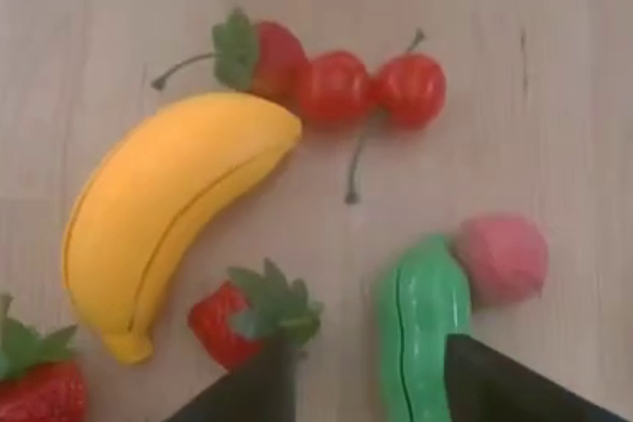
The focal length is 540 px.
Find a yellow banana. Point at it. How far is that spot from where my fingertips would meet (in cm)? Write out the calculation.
Where the fingertips would meet: pixel (362, 370), depth ≈ 10.9 cm
Yellow banana: pixel (173, 207), depth ≈ 15.9 cm
Forward = object depth - fingertip depth = 15.9 - 10.9 = 5.0 cm
Right of the fingertips ≈ -5.1 cm
Down from the fingertips ≈ -4.0 cm
Distance = sqrt(forward^2 + right^2 + down^2) = sqrt(5.0^2 + (-5.1)^2 + (-4.0)^2) = 8.2 cm
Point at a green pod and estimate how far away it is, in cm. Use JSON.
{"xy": [420, 380], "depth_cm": 16.3}
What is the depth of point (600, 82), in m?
0.21
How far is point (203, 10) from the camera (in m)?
0.20
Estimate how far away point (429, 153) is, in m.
0.20
